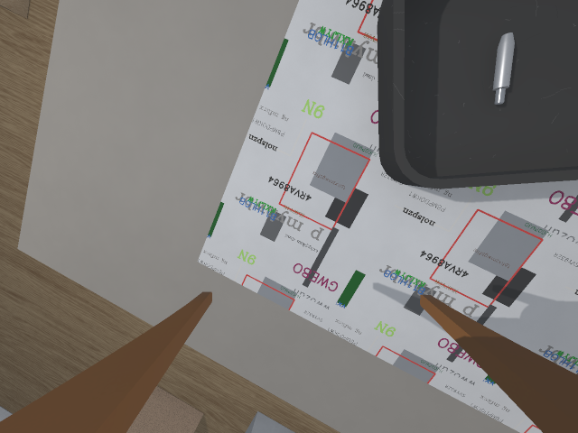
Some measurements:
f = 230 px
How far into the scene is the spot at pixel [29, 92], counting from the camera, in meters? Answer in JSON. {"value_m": 1.023}
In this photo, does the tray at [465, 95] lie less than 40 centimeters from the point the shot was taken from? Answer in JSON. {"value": true}
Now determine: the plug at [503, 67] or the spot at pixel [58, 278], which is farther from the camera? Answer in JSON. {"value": "spot at pixel [58, 278]"}
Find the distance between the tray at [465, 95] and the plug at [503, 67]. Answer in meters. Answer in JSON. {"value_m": 0.026}
